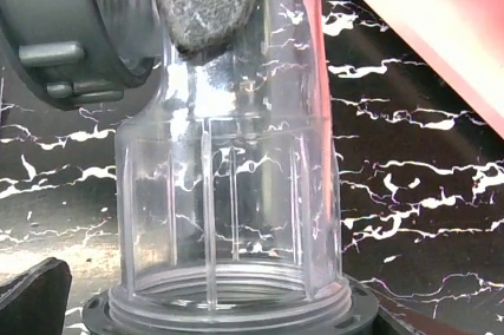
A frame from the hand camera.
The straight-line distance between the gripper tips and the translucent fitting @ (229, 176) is 2.7 inches.
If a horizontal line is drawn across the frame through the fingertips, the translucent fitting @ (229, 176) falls above it.
